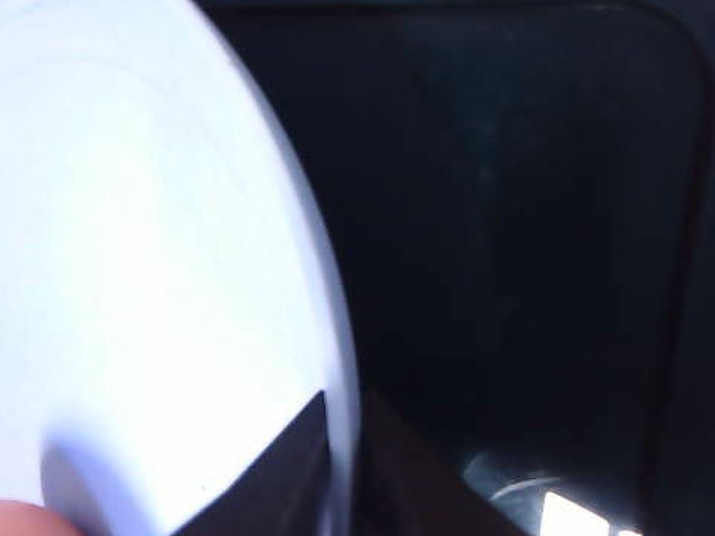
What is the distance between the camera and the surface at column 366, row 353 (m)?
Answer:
about 0.130 metres
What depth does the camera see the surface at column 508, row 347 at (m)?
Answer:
about 0.114 metres
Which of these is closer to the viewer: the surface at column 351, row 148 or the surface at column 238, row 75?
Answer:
the surface at column 238, row 75
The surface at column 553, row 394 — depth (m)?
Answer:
about 0.112 metres
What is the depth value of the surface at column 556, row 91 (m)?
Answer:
about 0.102 metres
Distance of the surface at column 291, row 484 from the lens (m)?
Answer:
about 0.087 metres
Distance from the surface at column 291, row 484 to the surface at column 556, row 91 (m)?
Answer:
about 0.068 metres
